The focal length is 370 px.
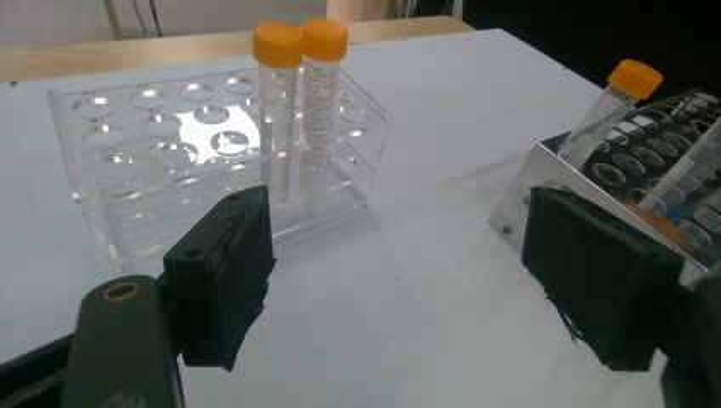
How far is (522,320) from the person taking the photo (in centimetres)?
21.8

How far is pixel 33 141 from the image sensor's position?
24.6 centimetres

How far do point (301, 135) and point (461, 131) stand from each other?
20.2 cm

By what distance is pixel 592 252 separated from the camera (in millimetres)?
75

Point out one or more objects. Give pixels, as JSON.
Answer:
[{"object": "clear acrylic tube rack", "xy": [153, 160]}]

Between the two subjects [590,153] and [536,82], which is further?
[536,82]

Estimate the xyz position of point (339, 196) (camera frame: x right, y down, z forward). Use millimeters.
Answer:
(-12, -4, 239)

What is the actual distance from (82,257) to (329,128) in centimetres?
14.9

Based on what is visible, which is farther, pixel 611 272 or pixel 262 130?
pixel 262 130

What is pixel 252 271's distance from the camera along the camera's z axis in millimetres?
83

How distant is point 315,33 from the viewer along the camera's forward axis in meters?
0.156

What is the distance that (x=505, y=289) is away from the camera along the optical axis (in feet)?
0.757

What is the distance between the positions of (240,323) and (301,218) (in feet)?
0.516

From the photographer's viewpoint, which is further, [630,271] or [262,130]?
[262,130]

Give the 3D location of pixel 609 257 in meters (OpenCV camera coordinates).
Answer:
(0.048, 0.011, 0.070)

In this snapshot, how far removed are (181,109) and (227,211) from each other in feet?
0.414

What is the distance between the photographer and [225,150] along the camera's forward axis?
171 mm

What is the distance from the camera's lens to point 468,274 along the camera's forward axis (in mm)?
234
